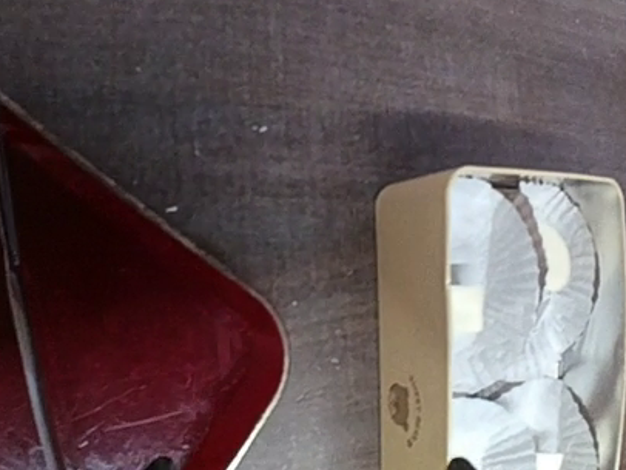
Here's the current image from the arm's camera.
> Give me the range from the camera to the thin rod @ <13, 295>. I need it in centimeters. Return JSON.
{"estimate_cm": 16.2}
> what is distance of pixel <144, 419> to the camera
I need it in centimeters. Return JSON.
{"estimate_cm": 17.7}
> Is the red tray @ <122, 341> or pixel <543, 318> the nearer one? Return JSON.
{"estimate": "red tray @ <122, 341>"}
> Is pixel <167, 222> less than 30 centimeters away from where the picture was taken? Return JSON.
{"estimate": true}
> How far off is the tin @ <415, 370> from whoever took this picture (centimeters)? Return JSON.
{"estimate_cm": 19.4}
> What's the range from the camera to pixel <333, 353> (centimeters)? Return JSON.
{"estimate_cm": 21.2}
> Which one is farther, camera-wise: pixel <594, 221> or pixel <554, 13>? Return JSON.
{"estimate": "pixel <554, 13>"}
